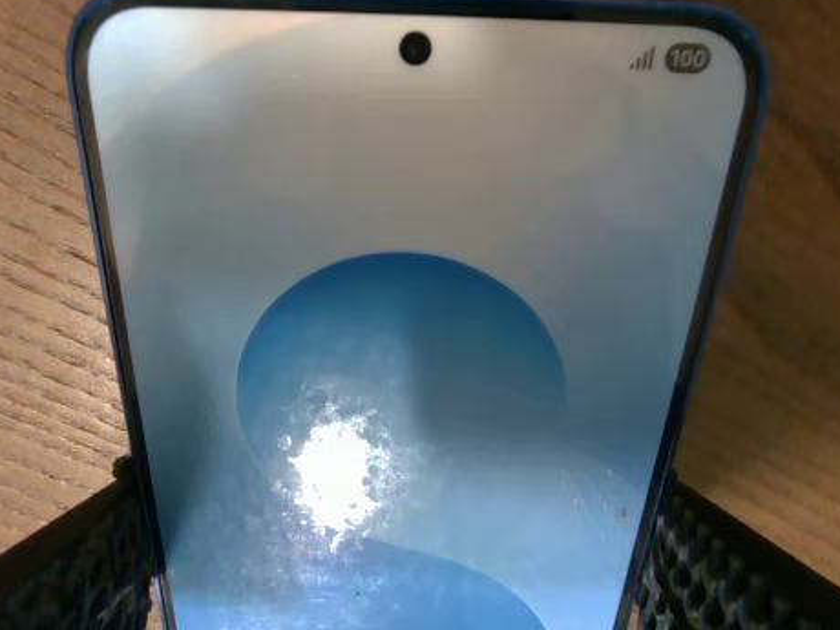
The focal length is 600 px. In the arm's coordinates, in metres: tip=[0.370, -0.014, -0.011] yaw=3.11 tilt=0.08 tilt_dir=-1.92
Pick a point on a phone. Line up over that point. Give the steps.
Phone: at (417, 176)
Spot straight below the gripper: (393, 511)
Offset right in the picture ≈ 0.002 m
Offset up in the picture ≈ 0.055 m
Picture right, in the arm's axes = (cos(yaw), sin(yaw)) = (cos(3.11), sin(3.11)) = (-1.000, 0.032)
Picture up, in the arm's axes = (-sin(yaw), cos(yaw)) = (-0.032, -1.000)
Move = offset right · picture right + offset up · picture up = 0.002 · (-1.000, 0.032) + 0.055 · (-0.032, -1.000) = (-0.004, -0.055) m
Target = tip + move = (0.370, -0.014) + (-0.004, -0.055) = (0.366, -0.069) m
Distance to move = √((-0.004)² + (-0.055)²) = 0.055 m
Lined up before the move (within 0.02 m)? 0.055 ≥ 0.02, so no
